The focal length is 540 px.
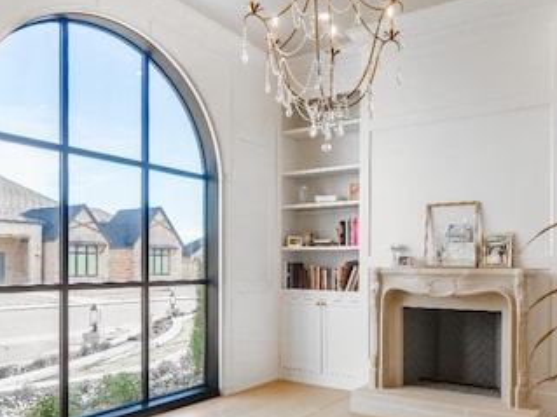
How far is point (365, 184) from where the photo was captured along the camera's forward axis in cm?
471

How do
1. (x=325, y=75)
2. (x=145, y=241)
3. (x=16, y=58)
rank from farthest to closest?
(x=325, y=75) → (x=145, y=241) → (x=16, y=58)

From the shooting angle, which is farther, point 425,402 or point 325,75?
point 325,75

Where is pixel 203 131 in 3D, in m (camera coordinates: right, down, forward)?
(-0.64, -0.65, 4.85)

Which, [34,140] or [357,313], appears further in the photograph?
[357,313]

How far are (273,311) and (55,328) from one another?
2.15m

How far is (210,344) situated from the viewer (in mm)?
4730

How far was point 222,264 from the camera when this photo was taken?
4.73 metres

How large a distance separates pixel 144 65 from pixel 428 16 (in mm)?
2273

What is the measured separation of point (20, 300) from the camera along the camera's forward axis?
3.49m

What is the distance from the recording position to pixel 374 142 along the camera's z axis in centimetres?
471

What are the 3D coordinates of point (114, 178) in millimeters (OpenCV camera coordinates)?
(-1215, -205, 4160)

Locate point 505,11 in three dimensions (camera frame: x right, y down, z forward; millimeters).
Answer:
(1685, -1443, 4120)

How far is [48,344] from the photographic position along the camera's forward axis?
143 inches

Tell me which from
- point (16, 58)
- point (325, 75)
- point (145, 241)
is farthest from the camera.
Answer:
point (325, 75)

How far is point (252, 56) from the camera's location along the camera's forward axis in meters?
5.20

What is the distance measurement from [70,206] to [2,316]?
2.79 feet

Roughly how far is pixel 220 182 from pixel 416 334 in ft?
6.94

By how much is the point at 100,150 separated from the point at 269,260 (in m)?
1.91

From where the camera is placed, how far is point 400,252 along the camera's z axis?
443 cm

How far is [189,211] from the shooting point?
4755 millimetres

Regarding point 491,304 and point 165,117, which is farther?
point 165,117

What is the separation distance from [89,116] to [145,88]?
1.91ft
